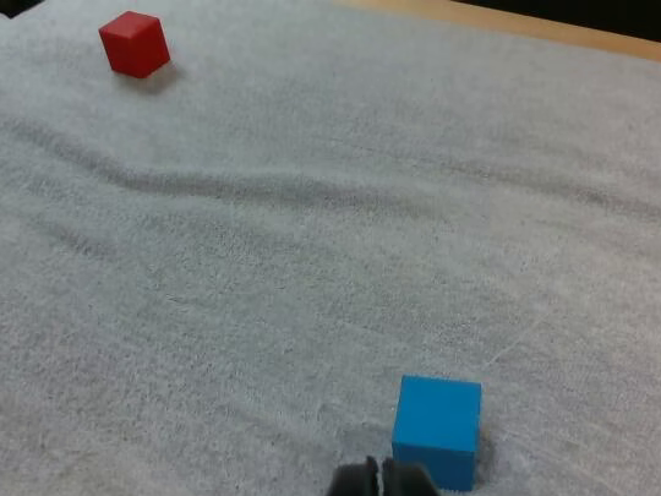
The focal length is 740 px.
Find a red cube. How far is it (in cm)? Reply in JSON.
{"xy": [136, 42], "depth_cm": 63.6}
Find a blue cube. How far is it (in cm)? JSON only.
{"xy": [436, 428], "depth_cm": 35.8}
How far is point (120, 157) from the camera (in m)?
0.58
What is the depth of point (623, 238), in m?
0.47
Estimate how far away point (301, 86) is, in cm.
62.4
